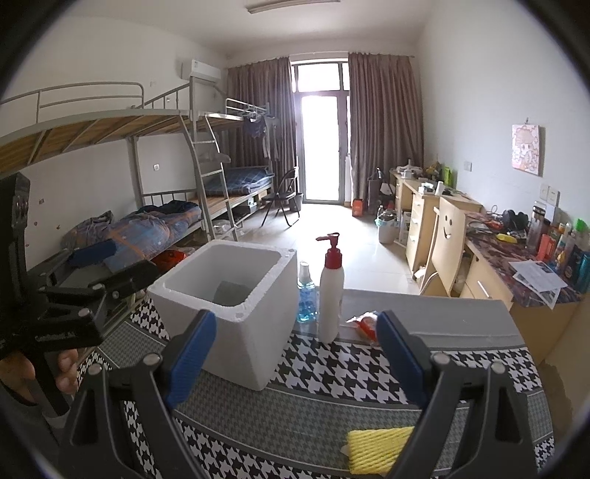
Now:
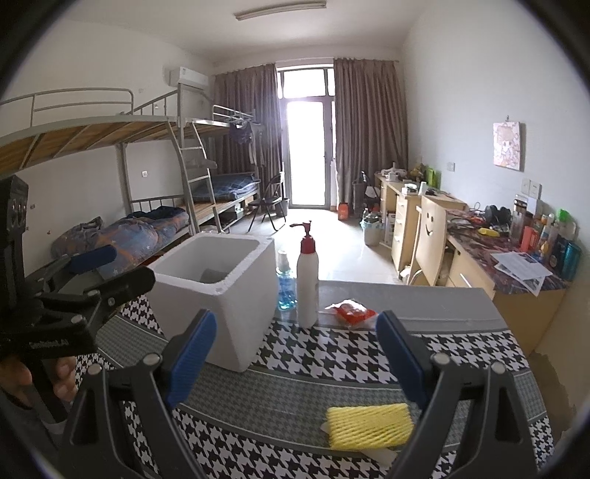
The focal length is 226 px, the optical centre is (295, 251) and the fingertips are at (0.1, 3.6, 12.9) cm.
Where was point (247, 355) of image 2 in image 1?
[266, 372]
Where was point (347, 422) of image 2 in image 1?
[368, 445]
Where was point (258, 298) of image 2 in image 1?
[279, 316]
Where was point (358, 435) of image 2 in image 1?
[378, 459]
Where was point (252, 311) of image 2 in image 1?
[272, 328]
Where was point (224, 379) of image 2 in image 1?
[241, 398]
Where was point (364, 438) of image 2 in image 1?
[384, 462]
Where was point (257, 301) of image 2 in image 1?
[277, 319]
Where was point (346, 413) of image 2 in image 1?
[367, 437]
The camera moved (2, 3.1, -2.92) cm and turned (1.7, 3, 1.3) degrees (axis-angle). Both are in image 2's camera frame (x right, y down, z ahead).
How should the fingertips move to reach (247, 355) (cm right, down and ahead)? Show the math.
Same point in image 1: (266, 372)
Lens distortion: too large to triangulate
Estimated depth ≈ 32.0 cm
Right of the camera ≈ -7.4 cm
Down from the camera ≈ 16.1 cm
From the fingertips = (right, down, depth) - fingertips = (-7.4, 16.1, 32.0) - (0.1, 3.6, 12.9) = (-7.5, 12.5, 19.1) cm
Between the fingers? no
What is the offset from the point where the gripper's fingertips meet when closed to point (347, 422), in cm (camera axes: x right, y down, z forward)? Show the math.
Same point in image 1: (368, 445)
Lens distortion: too large to triangulate
Estimated depth ≈ 21.3 cm
Right of the camera ≈ 6.3 cm
Down from the camera ≈ 20.9 cm
From the fingertips = (right, down, depth) - fingertips = (6.3, 20.9, 21.3) - (0.1, 3.6, 12.9) = (6.2, 17.3, 8.4) cm
Between the fingers? no
